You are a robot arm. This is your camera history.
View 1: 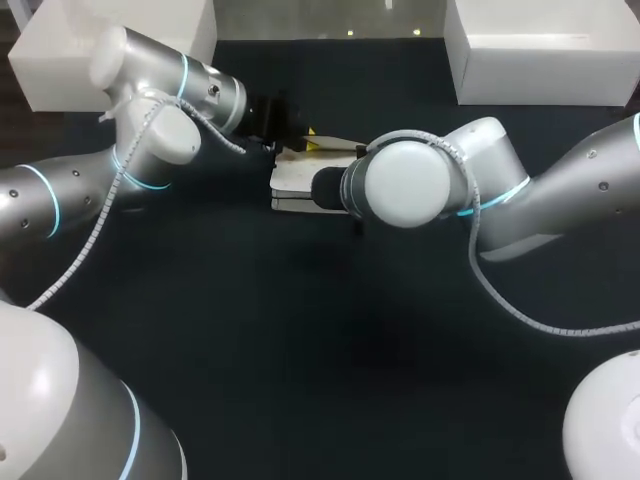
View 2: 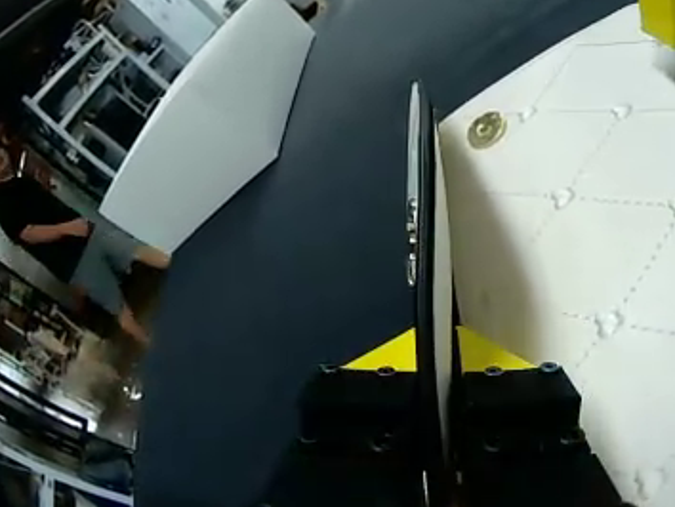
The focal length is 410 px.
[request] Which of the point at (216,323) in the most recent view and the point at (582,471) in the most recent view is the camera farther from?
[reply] The point at (216,323) in the most recent view.
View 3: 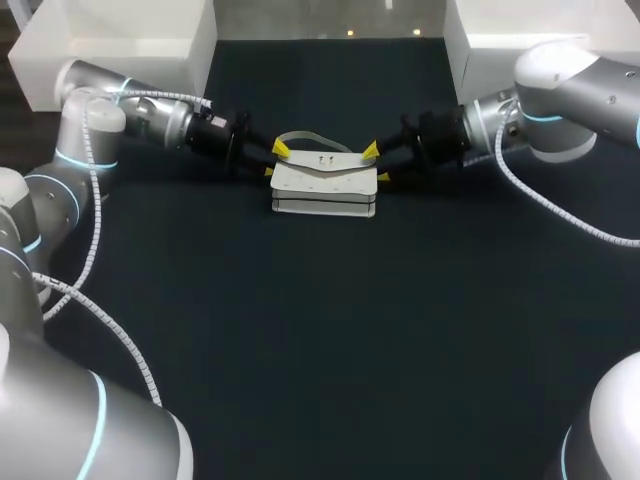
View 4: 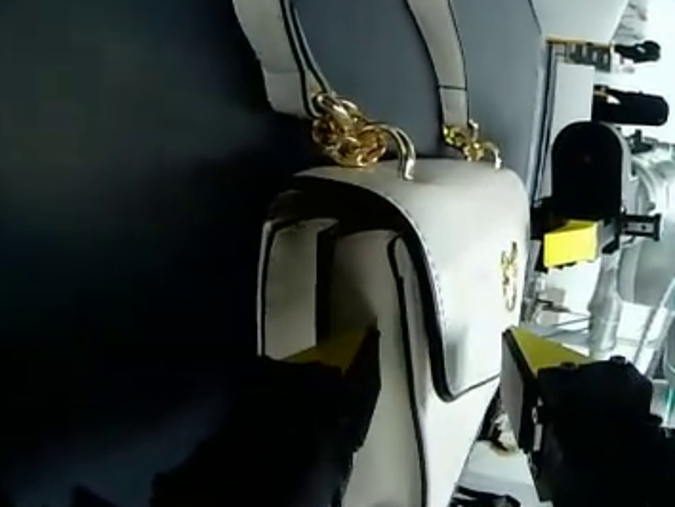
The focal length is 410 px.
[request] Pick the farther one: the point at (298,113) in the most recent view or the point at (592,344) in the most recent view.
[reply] The point at (592,344) in the most recent view.
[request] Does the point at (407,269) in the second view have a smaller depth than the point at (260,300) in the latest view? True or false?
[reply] False.
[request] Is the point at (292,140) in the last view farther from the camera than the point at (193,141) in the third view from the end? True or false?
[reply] False.
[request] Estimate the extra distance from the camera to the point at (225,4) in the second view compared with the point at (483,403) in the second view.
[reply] About 438.8 centimeters.
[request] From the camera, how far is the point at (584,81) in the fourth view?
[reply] About 121.9 centimeters.
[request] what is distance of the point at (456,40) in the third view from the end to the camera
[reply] About 32.4 centimeters.
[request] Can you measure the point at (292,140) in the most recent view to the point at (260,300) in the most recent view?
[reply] About 5.1 centimeters.
